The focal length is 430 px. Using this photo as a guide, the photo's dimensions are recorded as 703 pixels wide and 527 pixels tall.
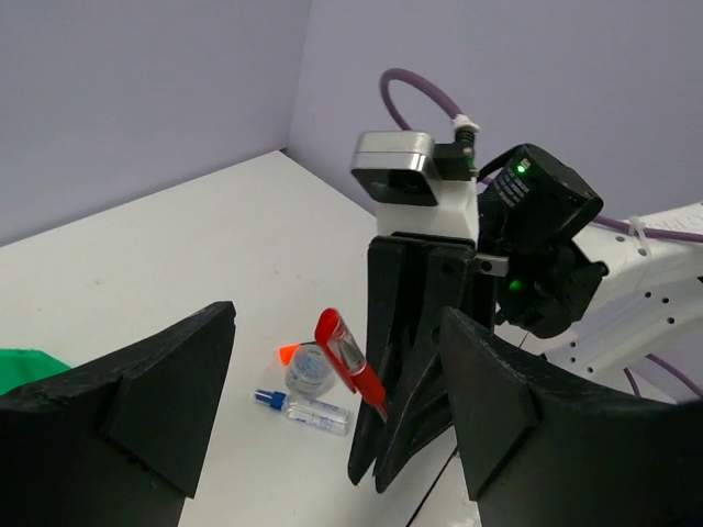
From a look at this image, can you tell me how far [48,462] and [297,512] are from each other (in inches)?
19.97

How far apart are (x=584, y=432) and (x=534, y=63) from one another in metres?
0.744

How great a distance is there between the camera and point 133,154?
74.6 cm

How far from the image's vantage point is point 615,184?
67.3 cm

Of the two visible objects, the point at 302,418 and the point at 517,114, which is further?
the point at 517,114

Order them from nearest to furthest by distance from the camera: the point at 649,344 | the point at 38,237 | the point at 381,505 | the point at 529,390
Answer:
1. the point at 529,390
2. the point at 649,344
3. the point at 381,505
4. the point at 38,237

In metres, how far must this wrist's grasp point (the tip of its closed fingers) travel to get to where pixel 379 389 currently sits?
0.070

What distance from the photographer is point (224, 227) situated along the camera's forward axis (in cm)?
80.6

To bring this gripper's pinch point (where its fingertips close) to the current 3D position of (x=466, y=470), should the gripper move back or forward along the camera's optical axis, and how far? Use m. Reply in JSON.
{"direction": "back", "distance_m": 0.036}

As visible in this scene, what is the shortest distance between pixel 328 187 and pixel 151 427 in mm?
924

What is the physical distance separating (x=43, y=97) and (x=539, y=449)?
0.731 meters

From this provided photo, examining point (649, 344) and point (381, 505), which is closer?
point (649, 344)

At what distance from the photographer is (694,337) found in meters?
0.704

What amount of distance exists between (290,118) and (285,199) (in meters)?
0.234

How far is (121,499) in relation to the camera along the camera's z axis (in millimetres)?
80

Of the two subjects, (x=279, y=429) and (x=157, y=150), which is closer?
(x=279, y=429)

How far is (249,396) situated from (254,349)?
0.077 m

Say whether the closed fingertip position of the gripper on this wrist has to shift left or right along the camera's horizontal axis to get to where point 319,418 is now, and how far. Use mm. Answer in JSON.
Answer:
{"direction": "left", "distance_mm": 37}

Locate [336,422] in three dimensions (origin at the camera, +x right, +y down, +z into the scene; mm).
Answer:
(-20, 204, 566)

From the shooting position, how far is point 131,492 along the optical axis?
0.083m

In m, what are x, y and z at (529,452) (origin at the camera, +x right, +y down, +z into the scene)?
(0.031, 0.032, 0.074)

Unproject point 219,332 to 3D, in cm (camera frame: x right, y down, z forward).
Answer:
(-4.2, 2.0, 13.5)

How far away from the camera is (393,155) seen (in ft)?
0.705

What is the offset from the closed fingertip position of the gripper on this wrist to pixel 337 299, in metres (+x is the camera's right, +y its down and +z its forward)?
(-0.018, 0.038, 0.599)

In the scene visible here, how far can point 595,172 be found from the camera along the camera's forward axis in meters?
0.683

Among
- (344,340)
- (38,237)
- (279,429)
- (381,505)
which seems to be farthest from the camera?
(38,237)

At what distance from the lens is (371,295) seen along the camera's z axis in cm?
24.3
